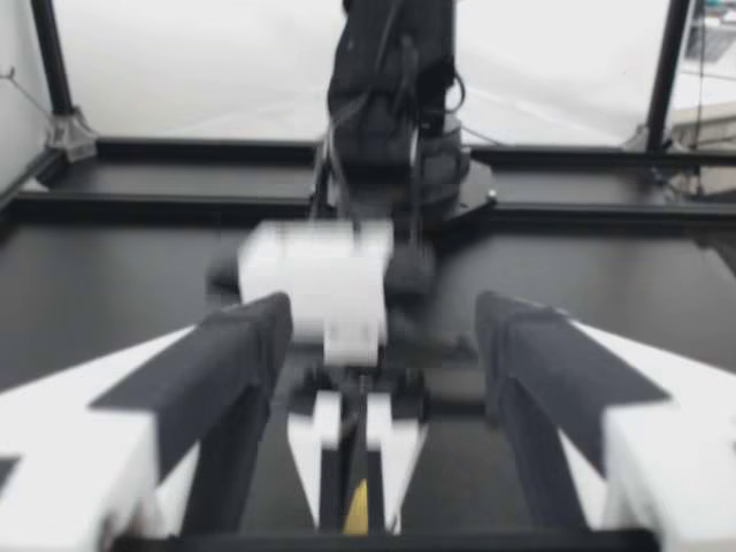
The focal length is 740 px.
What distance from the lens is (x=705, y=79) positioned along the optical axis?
1111 mm

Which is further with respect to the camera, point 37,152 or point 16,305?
point 37,152

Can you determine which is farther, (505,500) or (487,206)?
(487,206)

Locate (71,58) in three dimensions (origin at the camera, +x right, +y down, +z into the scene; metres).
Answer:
(-0.374, -0.251, 0.858)

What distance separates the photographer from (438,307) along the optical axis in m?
0.62

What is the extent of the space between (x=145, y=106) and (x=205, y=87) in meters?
0.08

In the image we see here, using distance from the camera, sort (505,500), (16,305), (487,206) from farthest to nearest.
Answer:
(487,206) > (16,305) > (505,500)

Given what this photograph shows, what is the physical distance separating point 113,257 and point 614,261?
0.46 m

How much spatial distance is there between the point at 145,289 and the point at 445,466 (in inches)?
12.40

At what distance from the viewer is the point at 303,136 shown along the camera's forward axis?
0.99 metres

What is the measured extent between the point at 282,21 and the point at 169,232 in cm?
33.9

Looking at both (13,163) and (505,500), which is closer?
(505,500)

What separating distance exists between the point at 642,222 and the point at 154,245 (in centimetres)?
48.3

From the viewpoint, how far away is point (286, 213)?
75.1 centimetres

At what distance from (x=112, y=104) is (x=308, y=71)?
9.71 inches

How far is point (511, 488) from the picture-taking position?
1.477 ft

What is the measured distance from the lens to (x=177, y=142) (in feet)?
2.88

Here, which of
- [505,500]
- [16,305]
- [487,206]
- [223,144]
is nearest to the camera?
[505,500]

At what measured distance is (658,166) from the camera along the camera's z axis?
870 millimetres

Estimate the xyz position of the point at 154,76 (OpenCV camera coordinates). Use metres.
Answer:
(-0.289, -0.240, 0.898)

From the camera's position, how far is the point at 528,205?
748mm

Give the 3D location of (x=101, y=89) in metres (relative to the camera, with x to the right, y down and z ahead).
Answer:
(-0.350, -0.222, 0.887)

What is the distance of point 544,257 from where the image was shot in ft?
2.25
